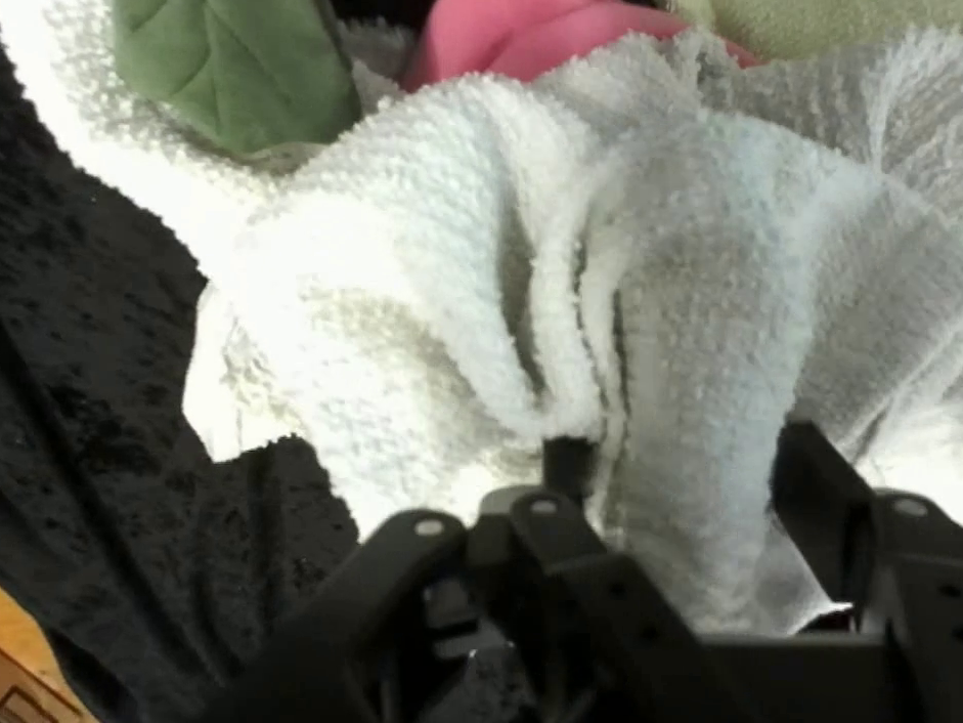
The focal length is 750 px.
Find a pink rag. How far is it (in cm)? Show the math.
Pixel: (512, 36)
Edges: (420, 43), (680, 20)
Size in the image = sqrt((680 - 420)^2 + (43 - 20)^2) = 261 px
True size: about 7.7 cm
Distance = focal length * true size / size in the image = 750 * 7.7 / 261 = 22.1 cm
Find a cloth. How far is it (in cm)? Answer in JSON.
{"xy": [780, 26], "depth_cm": 19.2}
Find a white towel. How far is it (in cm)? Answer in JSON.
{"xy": [644, 253], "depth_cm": 13.4}
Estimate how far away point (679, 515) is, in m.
0.13
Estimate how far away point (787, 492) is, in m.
0.16
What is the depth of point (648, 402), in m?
0.13
